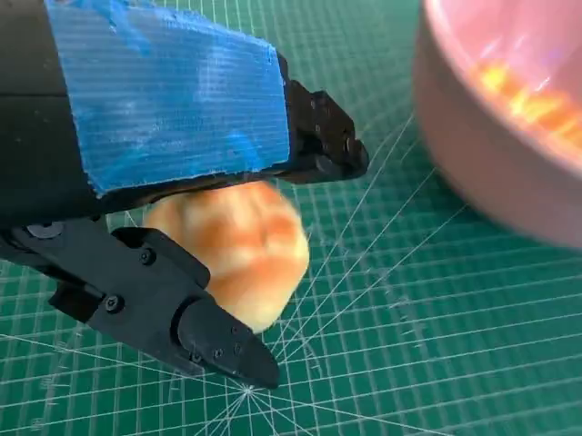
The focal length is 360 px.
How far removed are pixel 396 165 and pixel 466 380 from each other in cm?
12.7

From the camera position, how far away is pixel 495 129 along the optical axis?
128mm

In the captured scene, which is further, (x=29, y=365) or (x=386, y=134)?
(x=386, y=134)

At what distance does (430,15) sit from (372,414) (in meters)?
0.17

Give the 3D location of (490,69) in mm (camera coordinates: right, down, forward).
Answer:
(131, -99, 231)

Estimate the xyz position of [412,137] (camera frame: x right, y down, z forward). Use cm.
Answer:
(8.2, -5.6, 23.8)

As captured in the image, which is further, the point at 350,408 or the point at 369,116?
the point at 369,116

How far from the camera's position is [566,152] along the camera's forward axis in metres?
0.12

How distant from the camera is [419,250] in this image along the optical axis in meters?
0.20

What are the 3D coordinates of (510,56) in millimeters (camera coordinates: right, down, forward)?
(149, -111, 238)

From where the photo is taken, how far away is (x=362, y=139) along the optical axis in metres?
0.24

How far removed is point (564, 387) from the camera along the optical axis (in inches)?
6.68

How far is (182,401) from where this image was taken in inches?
6.22

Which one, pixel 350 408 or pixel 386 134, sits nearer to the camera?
pixel 350 408

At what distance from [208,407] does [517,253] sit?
18.4 cm

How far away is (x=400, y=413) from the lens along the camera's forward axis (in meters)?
0.16

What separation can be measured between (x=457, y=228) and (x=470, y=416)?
0.10 m

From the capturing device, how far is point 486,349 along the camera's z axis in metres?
0.18

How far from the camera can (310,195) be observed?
8.38 inches

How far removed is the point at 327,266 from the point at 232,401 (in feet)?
0.27

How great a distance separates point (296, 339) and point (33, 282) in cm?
13.6
